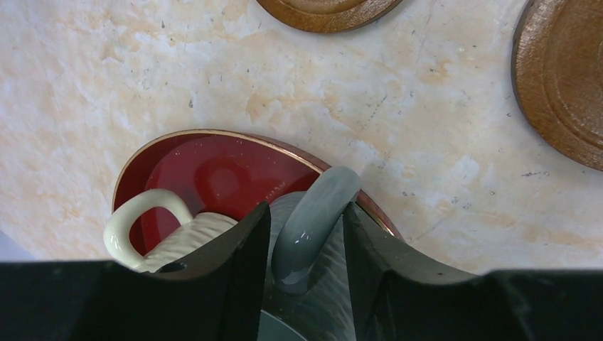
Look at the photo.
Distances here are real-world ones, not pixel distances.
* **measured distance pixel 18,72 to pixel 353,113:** 35 cm
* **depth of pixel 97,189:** 33 cm
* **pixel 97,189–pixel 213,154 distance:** 19 cm
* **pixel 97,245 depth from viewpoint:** 38 cm
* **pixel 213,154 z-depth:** 23 cm
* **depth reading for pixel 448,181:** 18 cm
